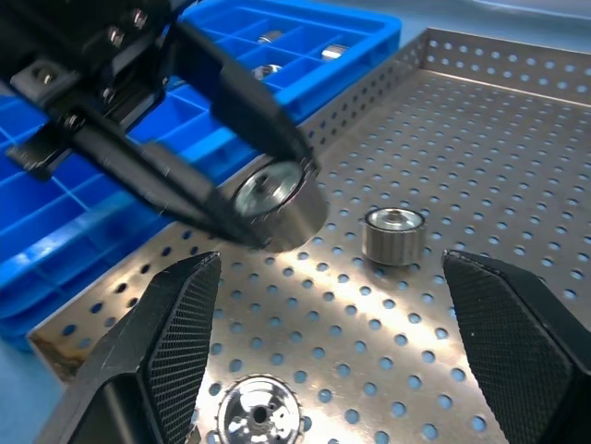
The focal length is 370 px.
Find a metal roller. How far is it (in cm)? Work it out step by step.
Location: (394, 231)
Opposite edges: (363, 237), (425, 237)
Size in the image = 425 − 363 = 62 px
Actual size ≈ 3.6 cm
Distance from the camera = focal length × actual size / size in the image = 370 × 3.6 / 62 = 21.5 cm
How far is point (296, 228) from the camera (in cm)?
16.2
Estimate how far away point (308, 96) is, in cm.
29.4
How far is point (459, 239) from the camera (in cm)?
23.9
